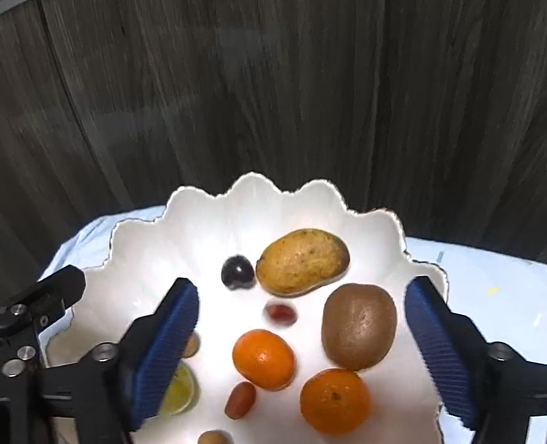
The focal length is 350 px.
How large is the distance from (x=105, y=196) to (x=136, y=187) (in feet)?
0.16

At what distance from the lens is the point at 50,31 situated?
0.922 feet

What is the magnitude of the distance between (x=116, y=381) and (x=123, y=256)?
22.5 centimetres

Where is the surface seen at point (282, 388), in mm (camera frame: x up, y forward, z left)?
(-125, 237, -4)

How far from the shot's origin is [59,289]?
135mm

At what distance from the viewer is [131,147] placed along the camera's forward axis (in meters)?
0.43

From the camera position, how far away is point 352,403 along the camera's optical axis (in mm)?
193

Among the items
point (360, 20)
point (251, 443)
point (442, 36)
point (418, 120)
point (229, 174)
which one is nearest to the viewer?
point (251, 443)

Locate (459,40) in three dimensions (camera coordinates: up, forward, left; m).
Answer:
(0.209, 0.319, -0.215)

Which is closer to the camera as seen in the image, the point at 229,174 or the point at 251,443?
the point at 251,443

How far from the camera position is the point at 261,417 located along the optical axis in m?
0.22

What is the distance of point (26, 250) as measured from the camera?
1.490 feet

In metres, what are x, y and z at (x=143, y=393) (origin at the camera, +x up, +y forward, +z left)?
(-0.041, 0.070, 0.031)

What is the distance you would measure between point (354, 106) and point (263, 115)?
0.519 ft

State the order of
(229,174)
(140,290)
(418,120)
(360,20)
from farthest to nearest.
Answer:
(229,174), (418,120), (360,20), (140,290)

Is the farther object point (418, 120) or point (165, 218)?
point (418, 120)

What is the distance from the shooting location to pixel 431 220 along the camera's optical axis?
51.9cm

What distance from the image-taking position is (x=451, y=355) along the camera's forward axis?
7.4cm

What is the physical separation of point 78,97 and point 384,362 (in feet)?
1.38

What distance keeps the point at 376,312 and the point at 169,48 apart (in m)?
0.35

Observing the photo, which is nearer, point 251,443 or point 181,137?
point 251,443

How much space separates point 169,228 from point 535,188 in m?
0.38

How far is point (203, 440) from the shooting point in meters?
0.20
